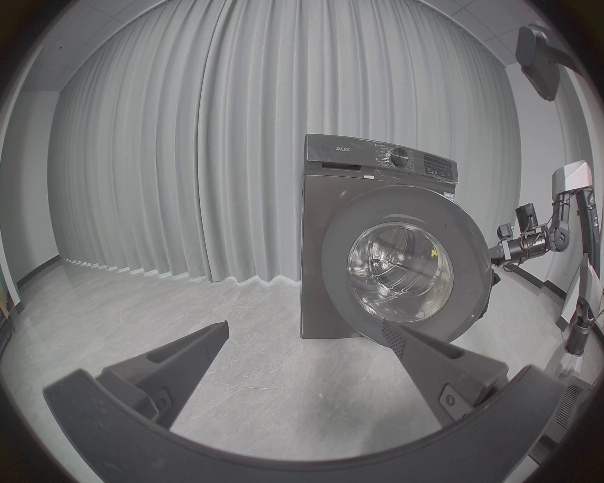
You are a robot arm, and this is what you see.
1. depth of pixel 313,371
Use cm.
56 cm
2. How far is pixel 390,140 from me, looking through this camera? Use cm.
88 cm
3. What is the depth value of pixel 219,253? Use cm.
111 cm
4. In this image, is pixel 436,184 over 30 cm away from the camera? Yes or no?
Yes
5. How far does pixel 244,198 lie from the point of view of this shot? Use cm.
103 cm
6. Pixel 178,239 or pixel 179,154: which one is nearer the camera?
Pixel 179,154
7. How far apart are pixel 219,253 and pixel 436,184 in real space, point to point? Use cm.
129 cm
